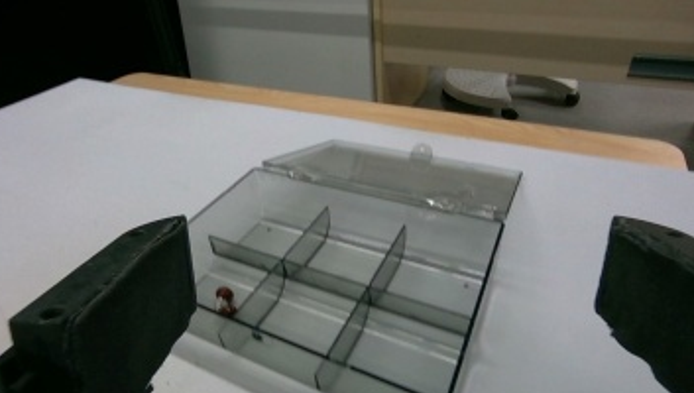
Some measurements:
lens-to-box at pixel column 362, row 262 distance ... 11 inches
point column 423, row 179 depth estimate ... 14 inches
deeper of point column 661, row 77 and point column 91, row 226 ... Point column 661, row 77
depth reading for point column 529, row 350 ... 9 inches
